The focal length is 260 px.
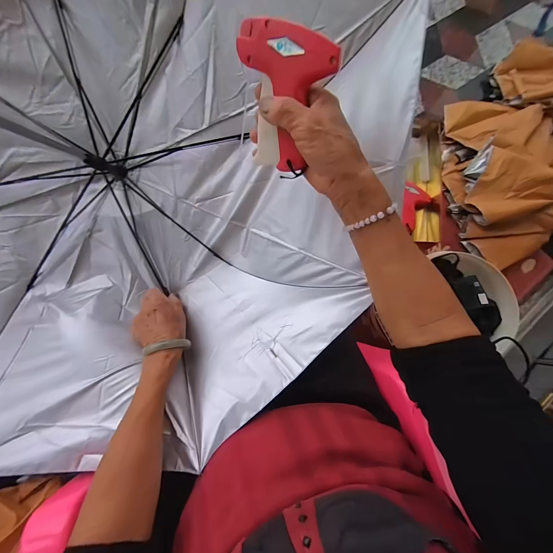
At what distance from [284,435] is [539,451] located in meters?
0.233

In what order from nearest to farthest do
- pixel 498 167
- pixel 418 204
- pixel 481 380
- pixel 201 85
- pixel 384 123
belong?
pixel 481 380, pixel 384 123, pixel 201 85, pixel 418 204, pixel 498 167

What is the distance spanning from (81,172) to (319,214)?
1.328 feet

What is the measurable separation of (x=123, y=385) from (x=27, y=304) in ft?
0.730

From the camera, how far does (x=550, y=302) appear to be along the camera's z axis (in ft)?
2.614

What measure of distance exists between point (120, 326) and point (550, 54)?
1.536 metres

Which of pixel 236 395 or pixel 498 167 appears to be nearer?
pixel 236 395

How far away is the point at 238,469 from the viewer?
28.3cm

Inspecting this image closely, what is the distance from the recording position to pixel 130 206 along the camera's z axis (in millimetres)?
444

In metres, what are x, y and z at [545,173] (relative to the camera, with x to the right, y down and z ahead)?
(0.861, -0.330, 0.830)

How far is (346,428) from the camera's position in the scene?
0.306 metres

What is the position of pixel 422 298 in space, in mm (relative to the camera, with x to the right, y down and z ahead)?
(146, 22, 259)

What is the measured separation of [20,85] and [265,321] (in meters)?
0.515

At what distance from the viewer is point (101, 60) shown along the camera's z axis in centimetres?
39.2

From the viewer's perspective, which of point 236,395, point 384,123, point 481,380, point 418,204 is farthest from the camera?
point 418,204

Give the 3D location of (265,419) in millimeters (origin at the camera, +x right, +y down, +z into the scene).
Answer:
(-15, 182, 331)

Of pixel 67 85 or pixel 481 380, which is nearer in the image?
pixel 481 380

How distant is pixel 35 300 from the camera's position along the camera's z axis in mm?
435

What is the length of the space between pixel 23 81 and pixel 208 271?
0.392 meters

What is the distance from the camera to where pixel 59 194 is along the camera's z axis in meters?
0.434

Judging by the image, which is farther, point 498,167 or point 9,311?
point 498,167

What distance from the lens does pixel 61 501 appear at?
1.048 ft

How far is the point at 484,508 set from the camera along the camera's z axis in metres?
0.242
